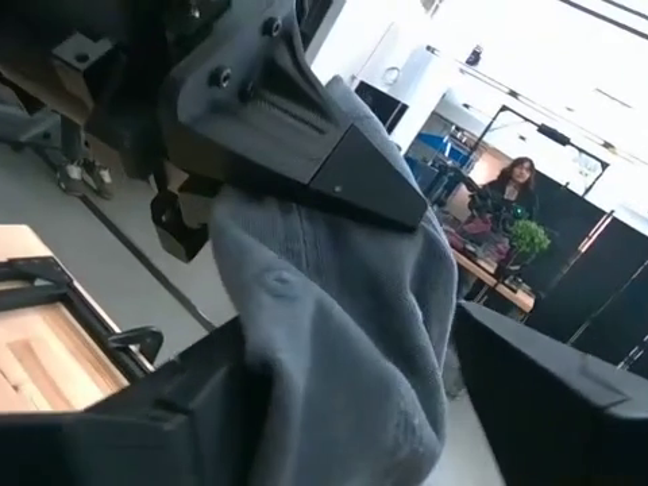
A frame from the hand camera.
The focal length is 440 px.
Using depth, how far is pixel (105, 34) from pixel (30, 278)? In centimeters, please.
60.1 centimeters
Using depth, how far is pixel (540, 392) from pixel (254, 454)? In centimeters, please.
5.5 centimeters
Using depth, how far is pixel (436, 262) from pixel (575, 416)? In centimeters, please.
7.3 centimeters
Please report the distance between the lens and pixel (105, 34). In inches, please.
4.8 inches
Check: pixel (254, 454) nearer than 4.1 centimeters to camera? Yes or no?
no
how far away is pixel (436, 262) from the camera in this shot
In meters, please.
0.133 meters
